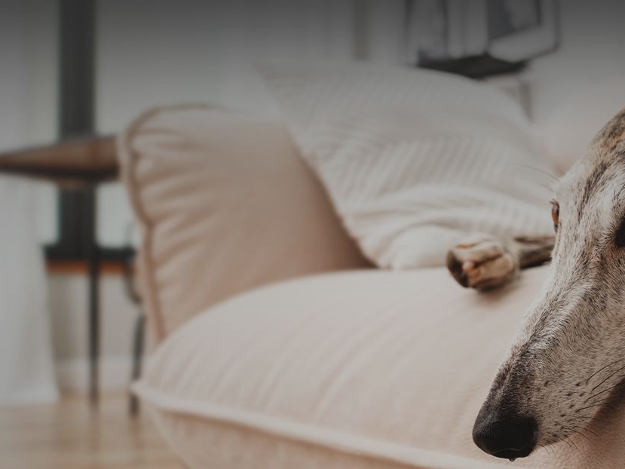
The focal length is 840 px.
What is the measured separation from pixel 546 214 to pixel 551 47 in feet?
1.23

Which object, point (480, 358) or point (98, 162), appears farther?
point (98, 162)

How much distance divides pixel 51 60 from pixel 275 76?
3026 millimetres

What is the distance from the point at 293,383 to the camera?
969 millimetres

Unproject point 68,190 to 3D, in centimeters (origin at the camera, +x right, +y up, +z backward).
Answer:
(-120, 22, -428)

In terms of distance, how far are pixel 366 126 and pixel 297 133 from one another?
137 millimetres

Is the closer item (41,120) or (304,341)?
(304,341)

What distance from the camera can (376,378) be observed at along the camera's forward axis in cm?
85

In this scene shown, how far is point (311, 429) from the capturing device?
35.5 inches

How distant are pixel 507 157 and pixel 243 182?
0.45 m

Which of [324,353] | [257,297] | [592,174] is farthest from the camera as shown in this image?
[257,297]

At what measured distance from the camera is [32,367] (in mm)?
3712

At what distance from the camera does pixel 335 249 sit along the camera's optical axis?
1531 millimetres

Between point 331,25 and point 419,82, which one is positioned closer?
point 419,82

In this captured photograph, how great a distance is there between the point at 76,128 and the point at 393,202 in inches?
129

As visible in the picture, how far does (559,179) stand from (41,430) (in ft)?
7.86

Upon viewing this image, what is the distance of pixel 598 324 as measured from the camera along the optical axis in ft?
2.00

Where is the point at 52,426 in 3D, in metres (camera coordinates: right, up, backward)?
(-0.85, -0.63, -2.85)

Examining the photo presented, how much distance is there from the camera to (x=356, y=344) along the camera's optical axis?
3.07ft

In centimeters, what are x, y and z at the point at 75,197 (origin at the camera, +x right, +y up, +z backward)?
(-119, 18, -437)

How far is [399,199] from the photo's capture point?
1.33 metres

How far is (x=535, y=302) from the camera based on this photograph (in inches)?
25.7

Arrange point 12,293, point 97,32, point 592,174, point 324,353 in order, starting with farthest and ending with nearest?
point 97,32 > point 12,293 > point 324,353 > point 592,174
